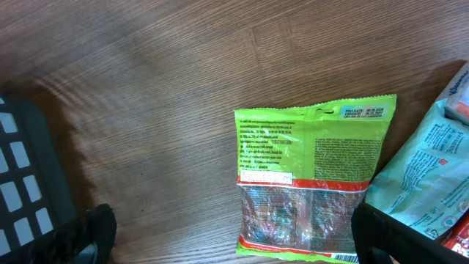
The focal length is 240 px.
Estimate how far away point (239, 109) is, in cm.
25.2
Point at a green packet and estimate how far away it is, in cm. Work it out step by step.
Pixel: (310, 146)
Opposite edges: (238, 180), (370, 178)
Span in pixels = √((370 - 238)² + (180 - 178)²) = 132 px
True span ≈ 12.3 cm
Distance = focal length · true span / span in pixels = 240 · 12.3 / 132 = 22.4 cm
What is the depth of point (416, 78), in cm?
22.6
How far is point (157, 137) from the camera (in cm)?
26.9
